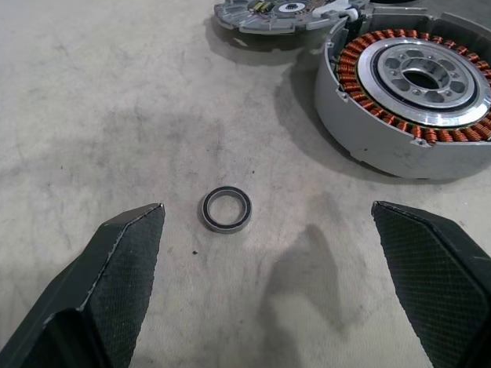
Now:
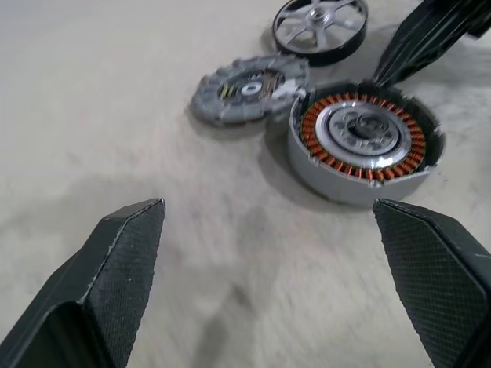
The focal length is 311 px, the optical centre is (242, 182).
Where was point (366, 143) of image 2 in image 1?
[424, 91]
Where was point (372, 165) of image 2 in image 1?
[425, 120]
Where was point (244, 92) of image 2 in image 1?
[282, 9]
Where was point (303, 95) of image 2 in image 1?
[354, 15]
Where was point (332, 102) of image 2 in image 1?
[391, 36]
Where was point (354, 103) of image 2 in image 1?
[420, 42]
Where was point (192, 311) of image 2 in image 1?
hidden
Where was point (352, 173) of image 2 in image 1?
[393, 124]
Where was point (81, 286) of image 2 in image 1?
on the gripper
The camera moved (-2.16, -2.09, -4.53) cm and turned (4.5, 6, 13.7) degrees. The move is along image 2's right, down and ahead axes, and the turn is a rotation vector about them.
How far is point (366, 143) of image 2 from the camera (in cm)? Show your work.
Match in image 1: (424, 91)
Lens distortion: small
Corrected for the turn = (424, 91) rotated by (-4.5, -6, -13.7) degrees = (358, 87)
Parallax in y = 87 − 143 = -56 px
Pixels from centre = 87 − 182 = -95 px
Depth = (focal length × move down − pixels from centre × move ahead) / parallax = (311 × (-2.09) − (-95) × (-4.53)) / (-56) = (-649.99 − 430.35) / (-56) = -1080.34 / (-56) = 19.3 cm
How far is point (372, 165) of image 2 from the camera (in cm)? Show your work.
Match in image 1: (425, 120)
Lens distortion: small
Corrected for the turn = (425, 120) rotated by (-4.5, -6, -13.7) degrees = (366, 112)
Parallax in y = 112 − 165 = -53 px
Pixels from centre = 112 − 182 = -70 px
Depth = (focal length × move down − pixels from centre × move ahead) / parallax = (311 × (-2.09) − (-70) × (-4.53)) / (-53) = (-649.99 − 317.1) / (-53) = -967.09 / (-53) = 18.2 cm
